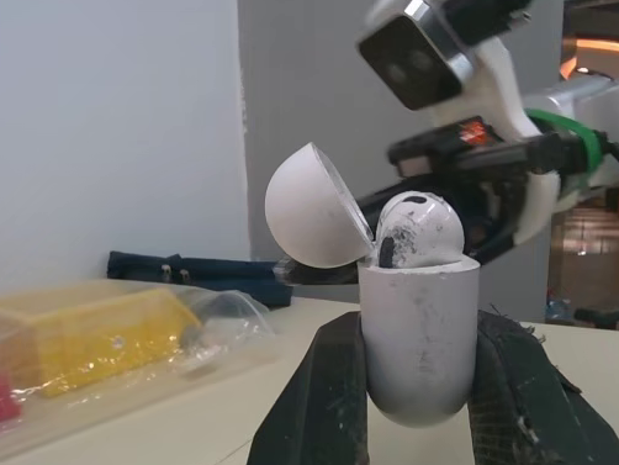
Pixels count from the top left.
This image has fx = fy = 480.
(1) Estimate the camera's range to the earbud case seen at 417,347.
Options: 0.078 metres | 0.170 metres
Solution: 0.078 metres
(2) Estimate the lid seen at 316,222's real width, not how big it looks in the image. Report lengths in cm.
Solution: 1.7 centimetres
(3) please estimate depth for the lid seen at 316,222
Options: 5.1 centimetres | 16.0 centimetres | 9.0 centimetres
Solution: 9.0 centimetres
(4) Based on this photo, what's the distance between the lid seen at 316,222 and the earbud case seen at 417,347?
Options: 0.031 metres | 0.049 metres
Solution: 0.031 metres
